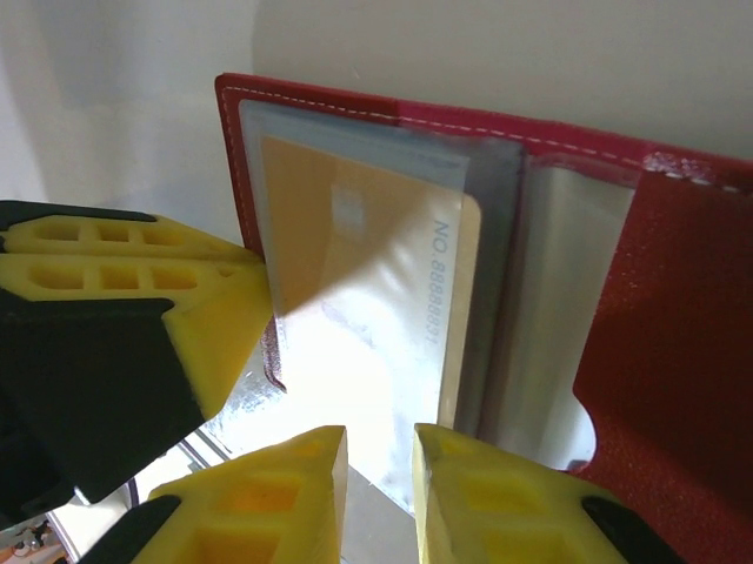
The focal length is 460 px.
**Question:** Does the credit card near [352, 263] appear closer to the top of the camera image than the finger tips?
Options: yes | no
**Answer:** yes

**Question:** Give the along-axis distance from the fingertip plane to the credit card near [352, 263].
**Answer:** 1.6 centimetres.

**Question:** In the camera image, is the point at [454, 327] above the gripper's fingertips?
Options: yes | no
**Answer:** yes

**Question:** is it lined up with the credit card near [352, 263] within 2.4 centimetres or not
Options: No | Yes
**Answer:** No

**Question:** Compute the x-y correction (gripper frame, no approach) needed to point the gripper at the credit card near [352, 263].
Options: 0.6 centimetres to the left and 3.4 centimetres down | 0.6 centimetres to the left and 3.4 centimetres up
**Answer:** 0.6 centimetres to the left and 3.4 centimetres up

